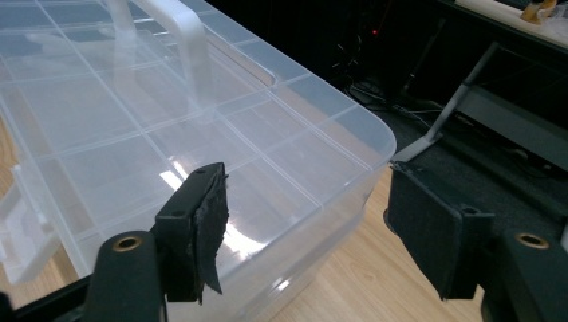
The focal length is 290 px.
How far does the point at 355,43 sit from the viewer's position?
69.47 inches

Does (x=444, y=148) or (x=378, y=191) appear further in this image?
(x=444, y=148)

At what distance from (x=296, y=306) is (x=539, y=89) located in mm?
1718

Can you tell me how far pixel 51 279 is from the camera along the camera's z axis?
0.819 ft

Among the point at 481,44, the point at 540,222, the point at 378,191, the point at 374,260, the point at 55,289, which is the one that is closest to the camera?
the point at 55,289

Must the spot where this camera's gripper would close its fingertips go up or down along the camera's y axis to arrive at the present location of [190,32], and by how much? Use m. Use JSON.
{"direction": "up", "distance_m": 0.071}

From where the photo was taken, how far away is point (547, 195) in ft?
4.914

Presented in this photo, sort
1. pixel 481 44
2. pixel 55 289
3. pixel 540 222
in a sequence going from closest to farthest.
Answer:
pixel 55 289 → pixel 540 222 → pixel 481 44

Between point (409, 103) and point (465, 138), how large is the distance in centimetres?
39.4

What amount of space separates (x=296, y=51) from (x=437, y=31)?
2.585 feet

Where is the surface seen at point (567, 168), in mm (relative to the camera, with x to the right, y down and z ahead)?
(1220, 32, 1246)

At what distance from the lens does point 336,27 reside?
4.817ft

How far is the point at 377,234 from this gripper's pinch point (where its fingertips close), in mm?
272

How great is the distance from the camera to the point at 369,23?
1756mm

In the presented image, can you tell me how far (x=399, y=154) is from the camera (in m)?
1.482

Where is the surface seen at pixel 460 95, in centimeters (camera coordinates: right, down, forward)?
(85.9, -31.6, 140.7)

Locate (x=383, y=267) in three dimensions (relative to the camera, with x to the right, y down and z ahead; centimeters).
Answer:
(11.1, 11.8, 32.0)

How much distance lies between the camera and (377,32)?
1.859 metres

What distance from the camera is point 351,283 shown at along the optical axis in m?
0.300

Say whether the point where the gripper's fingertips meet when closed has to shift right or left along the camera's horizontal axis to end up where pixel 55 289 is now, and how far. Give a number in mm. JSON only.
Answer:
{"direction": "left", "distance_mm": 202}

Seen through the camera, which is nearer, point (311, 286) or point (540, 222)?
point (311, 286)

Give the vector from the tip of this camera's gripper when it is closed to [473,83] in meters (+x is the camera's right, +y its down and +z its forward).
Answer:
(0.888, -0.370, 1.252)

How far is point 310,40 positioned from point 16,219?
155.3 centimetres

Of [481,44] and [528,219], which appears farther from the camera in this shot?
[481,44]

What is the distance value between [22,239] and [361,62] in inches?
78.02

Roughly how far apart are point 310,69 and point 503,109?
970 millimetres

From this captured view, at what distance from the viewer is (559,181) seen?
1.592m
